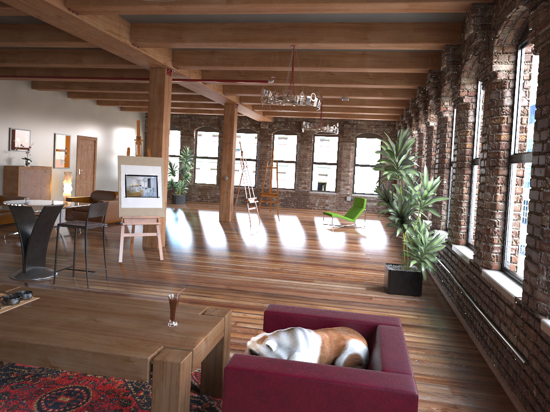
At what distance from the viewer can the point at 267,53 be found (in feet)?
25.3

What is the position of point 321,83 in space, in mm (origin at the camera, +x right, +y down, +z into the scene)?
(881, -1899, 9018)

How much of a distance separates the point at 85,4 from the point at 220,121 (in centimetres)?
1235

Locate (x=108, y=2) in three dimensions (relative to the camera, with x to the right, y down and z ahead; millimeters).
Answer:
(-1764, -1923, 5032)

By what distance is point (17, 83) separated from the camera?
37.2 ft

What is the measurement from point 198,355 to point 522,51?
12.0 ft

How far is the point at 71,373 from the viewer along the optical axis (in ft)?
10.8

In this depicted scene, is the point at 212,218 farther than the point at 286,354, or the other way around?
the point at 212,218

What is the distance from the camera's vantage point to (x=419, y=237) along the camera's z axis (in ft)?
19.2

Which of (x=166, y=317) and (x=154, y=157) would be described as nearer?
(x=166, y=317)

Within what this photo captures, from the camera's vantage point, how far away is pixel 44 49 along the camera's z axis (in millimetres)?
8438

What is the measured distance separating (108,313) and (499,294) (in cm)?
292

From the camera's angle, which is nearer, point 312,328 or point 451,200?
point 312,328

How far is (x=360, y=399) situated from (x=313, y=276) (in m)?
4.69

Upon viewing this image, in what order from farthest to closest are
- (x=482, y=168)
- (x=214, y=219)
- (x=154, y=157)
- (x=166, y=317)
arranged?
1. (x=214, y=219)
2. (x=154, y=157)
3. (x=482, y=168)
4. (x=166, y=317)

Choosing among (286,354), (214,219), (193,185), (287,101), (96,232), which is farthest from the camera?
(193,185)

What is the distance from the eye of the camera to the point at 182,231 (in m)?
10.3

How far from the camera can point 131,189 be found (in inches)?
284

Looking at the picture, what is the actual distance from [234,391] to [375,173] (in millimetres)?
15005

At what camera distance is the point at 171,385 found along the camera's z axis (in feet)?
7.59

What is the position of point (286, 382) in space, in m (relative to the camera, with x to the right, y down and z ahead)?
(0.05, 0.88, 2.12)

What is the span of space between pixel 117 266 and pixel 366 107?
24.8ft

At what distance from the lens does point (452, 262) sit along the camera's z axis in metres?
5.71
